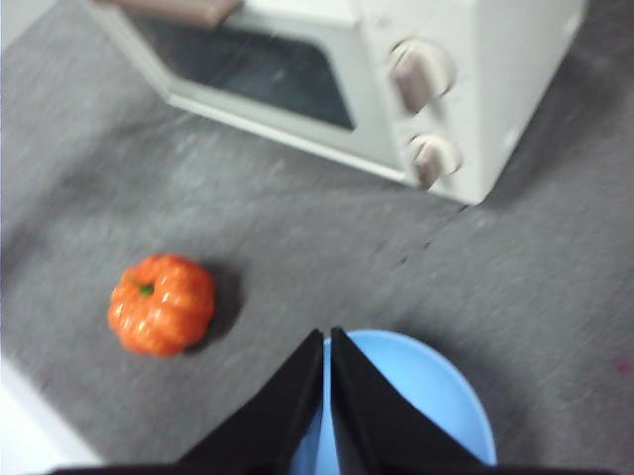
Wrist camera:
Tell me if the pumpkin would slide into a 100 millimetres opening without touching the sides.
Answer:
Yes.
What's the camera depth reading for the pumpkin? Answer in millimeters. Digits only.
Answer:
340
